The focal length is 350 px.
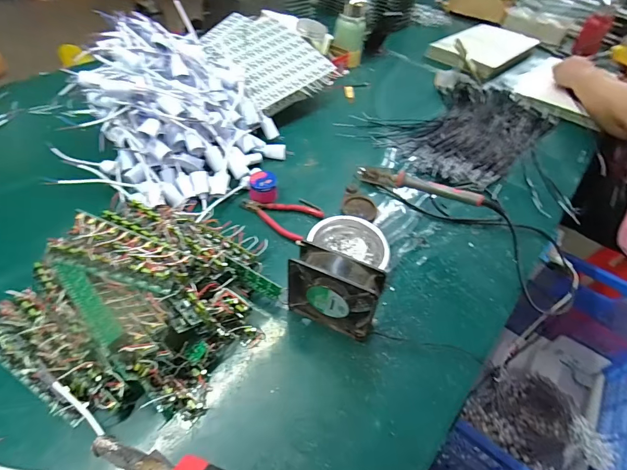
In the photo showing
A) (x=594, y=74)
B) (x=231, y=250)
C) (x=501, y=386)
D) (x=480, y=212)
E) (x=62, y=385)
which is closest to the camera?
(x=62, y=385)

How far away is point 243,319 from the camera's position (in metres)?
0.49

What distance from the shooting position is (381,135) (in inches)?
33.67

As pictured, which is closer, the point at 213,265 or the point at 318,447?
the point at 318,447

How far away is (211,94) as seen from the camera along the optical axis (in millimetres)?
688

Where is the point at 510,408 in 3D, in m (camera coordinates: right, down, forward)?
(0.587, 0.520, 1.086)

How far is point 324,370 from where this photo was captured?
473mm

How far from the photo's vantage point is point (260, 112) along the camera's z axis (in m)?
0.77

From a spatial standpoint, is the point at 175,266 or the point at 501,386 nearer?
the point at 175,266

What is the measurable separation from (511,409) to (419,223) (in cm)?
79.2

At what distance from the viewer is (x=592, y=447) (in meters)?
0.89

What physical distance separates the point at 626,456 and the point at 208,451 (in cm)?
111.8

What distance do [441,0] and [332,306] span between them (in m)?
1.75

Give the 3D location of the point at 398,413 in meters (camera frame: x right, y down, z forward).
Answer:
(0.103, 0.217, 0.438)

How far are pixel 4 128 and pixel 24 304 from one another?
0.52m

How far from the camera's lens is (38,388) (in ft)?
1.40

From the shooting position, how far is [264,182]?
2.140 ft

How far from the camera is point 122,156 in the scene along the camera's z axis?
667mm

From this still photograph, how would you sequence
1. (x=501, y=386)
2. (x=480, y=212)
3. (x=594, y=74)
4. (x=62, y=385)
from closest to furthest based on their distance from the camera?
(x=62, y=385) → (x=480, y=212) → (x=594, y=74) → (x=501, y=386)

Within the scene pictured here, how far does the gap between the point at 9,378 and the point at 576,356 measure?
58.94 inches

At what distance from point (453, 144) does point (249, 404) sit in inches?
26.10

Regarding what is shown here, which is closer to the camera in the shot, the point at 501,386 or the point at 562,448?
the point at 562,448

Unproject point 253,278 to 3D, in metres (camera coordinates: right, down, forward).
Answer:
(-0.087, 0.063, 0.513)
